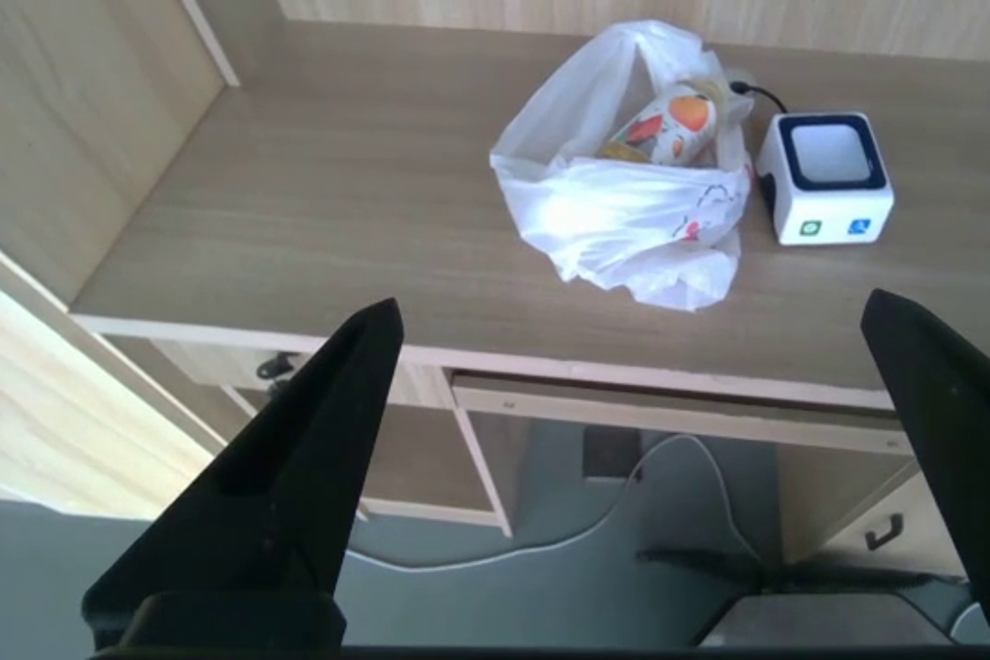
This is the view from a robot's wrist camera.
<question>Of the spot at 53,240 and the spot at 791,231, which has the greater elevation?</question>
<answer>It's the spot at 53,240.</answer>
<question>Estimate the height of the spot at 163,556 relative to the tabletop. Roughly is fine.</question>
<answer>It's 349 millimeters up.</answer>
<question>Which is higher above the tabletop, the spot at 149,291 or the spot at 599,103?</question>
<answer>The spot at 599,103 is higher.</answer>
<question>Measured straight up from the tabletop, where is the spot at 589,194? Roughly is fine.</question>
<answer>It's 118 millimeters up.</answer>
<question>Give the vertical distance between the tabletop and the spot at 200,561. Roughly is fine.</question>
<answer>It's 348 millimeters up.</answer>
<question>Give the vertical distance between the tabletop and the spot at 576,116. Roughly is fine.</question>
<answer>It's 67 millimeters up.</answer>
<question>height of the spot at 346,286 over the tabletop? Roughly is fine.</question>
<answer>It's 0 millimeters up.</answer>
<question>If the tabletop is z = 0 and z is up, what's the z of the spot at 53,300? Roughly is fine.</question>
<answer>Its height is 15 millimeters.</answer>
